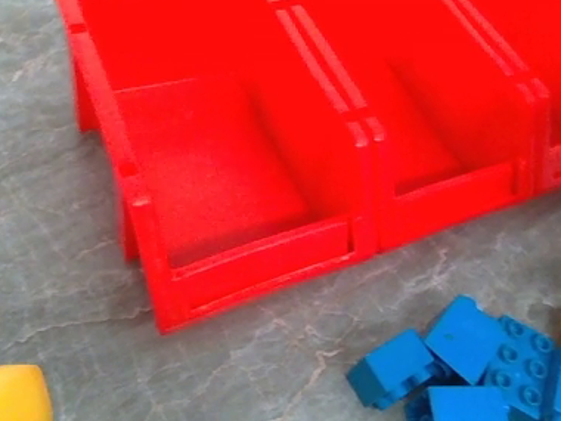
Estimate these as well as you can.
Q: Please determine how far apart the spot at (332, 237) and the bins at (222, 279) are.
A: 6.1 cm
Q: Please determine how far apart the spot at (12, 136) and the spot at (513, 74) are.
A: 29.6 cm
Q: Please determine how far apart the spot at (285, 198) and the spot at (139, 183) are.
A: 12.0 cm
